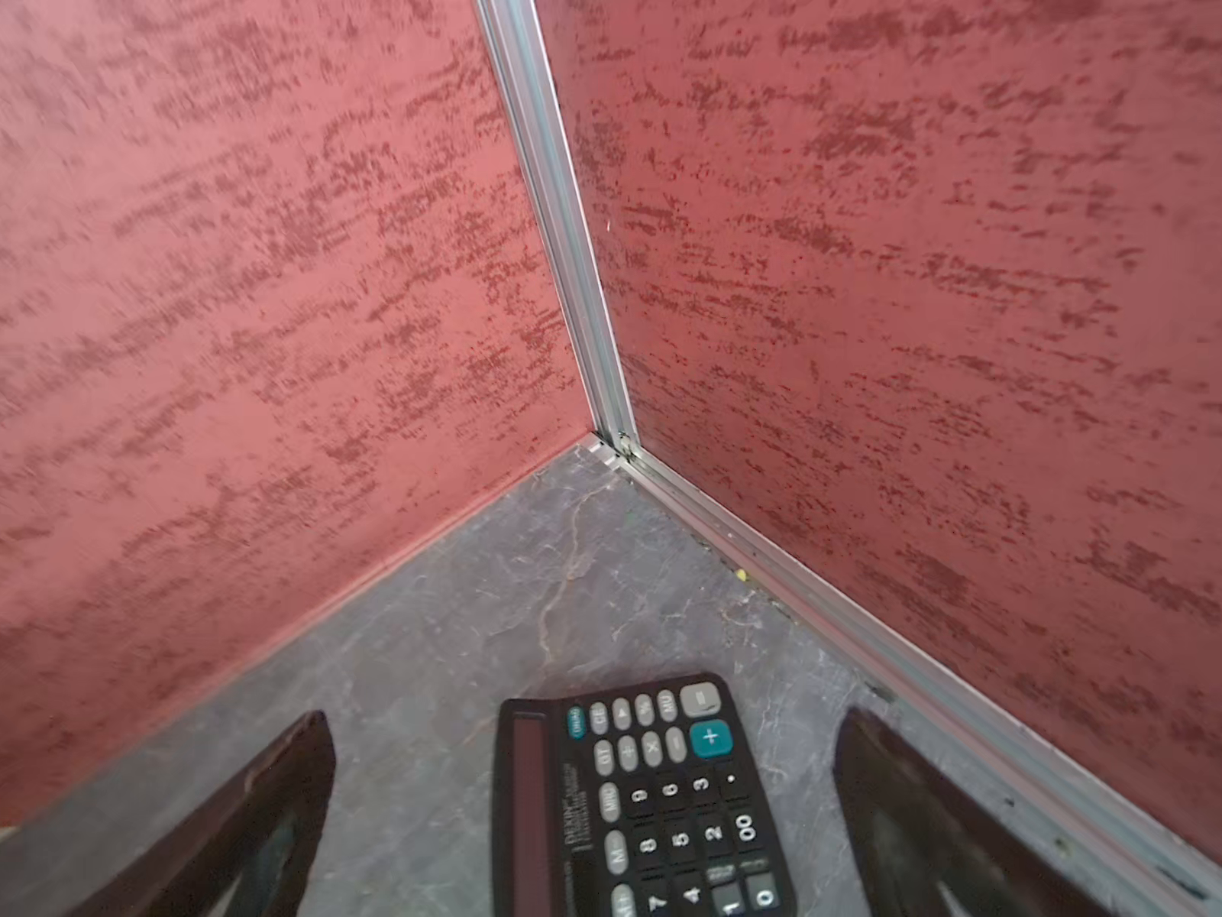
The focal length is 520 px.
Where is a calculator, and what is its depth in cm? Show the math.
Position in the image: (680, 793)
Endpoints: (490, 794), (765, 794)
Span in pixels = 765 − 490 = 275 px
Physical span ≈ 14.8 cm
Depth = focal length × physical span ÷ span in pixels = 520 × 14.8 ÷ 275 = 28.0 cm
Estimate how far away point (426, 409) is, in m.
0.472
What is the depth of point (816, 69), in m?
0.225
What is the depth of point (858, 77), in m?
0.212
